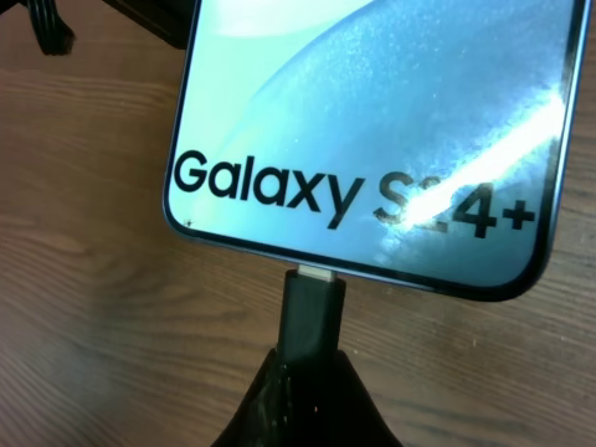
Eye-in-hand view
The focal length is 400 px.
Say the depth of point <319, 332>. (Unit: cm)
approximately 7.7 centimeters
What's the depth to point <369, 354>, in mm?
approximately 238 millimeters
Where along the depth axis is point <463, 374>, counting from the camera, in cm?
approximately 21.2 centimeters
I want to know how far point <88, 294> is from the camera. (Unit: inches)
approximately 14.2 inches
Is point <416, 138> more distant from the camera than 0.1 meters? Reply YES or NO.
NO
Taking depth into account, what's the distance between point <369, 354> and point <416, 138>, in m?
approximately 0.192 meters
